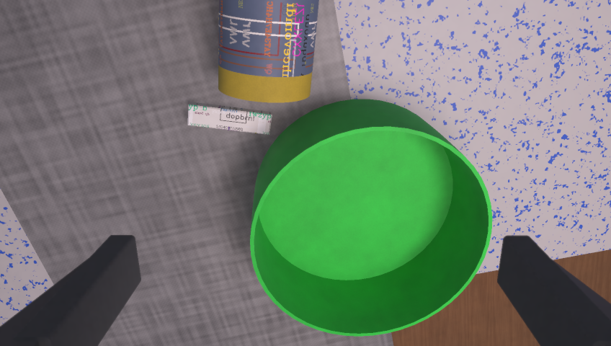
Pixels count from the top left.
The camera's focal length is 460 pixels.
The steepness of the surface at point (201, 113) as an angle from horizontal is 0 deg.
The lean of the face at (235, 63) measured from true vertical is 54 deg.
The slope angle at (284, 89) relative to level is 23 deg.
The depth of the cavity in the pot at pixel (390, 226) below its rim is 6 cm.
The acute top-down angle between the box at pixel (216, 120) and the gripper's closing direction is 9 deg.
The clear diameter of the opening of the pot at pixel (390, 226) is 16 cm.
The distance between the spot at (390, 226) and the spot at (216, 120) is 16 cm.
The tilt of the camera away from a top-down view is 25 deg.
